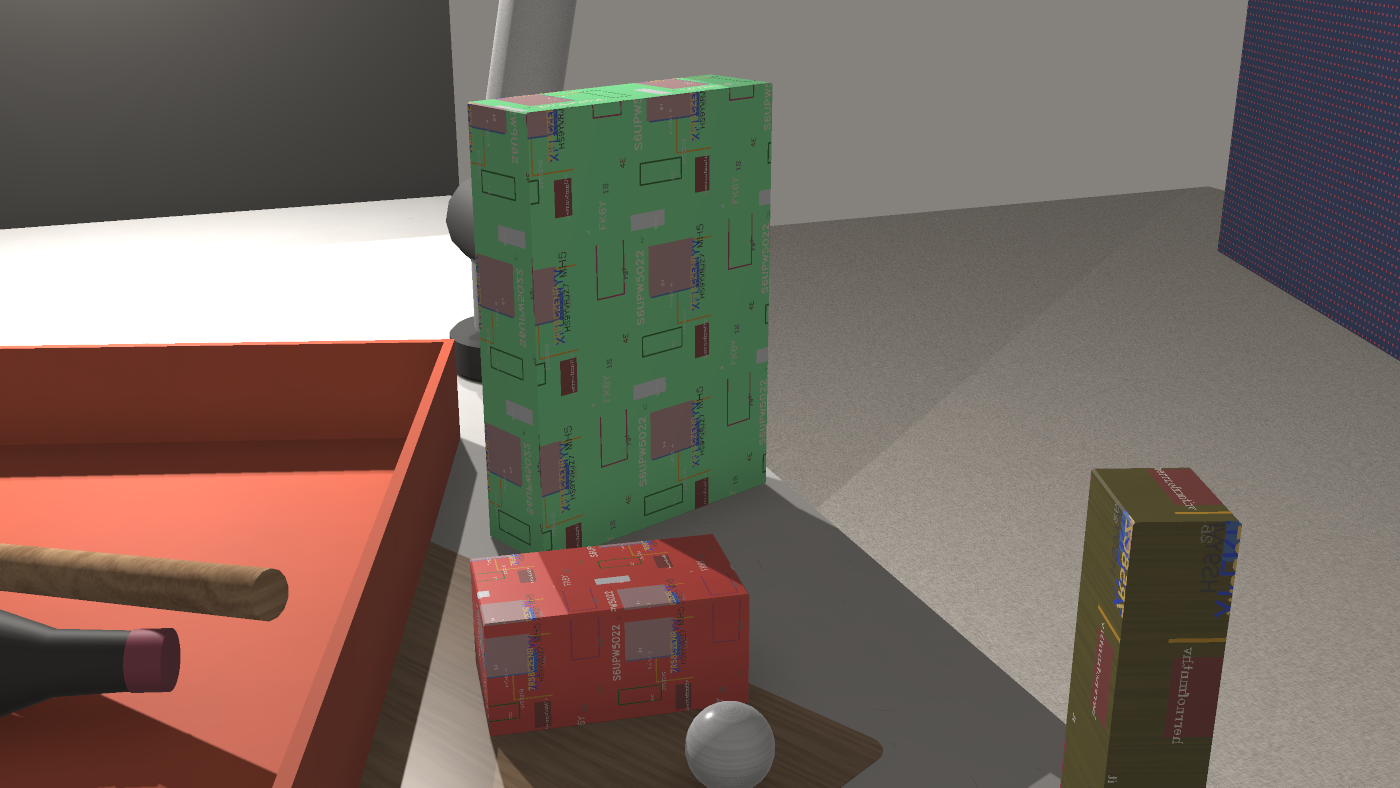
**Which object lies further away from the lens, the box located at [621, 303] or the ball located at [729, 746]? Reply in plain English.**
Looking at the box located at [621, 303] and the ball located at [729, 746], the one further back is the box.

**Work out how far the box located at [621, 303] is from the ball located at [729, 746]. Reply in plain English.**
A straight line from the box located at [621, 303] to the ball located at [729, 746] would be 308 mm long.

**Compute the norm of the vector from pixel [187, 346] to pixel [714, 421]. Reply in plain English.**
From pixel [187, 346] to pixel [714, 421] it is 383 mm.

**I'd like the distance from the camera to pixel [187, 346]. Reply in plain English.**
Relative to the camera, pixel [187, 346] sits at a depth of 1009 mm.

